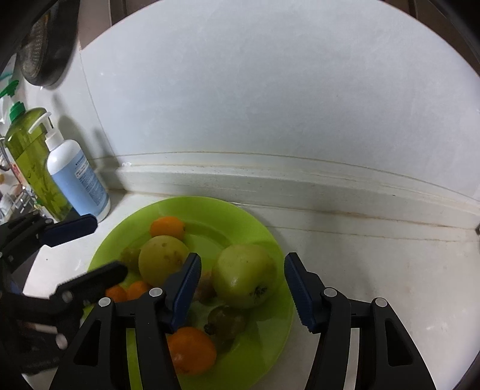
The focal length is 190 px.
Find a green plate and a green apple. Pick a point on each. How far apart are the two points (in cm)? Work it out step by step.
Green plate: pixel (215, 224), depth ≈ 19.4 cm
Green apple: pixel (244, 272), depth ≈ 11.4 cm
Offset across the image ≈ 3.8 cm
Depth offset = 19.4 - 11.4 = 8.0 cm
Total distance = √(offset across the image² + depth offset²) = √(3.8² + 8.0²) = 8.9 cm
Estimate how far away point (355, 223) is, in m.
0.195
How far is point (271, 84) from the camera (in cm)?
13.3
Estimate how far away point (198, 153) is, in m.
0.206
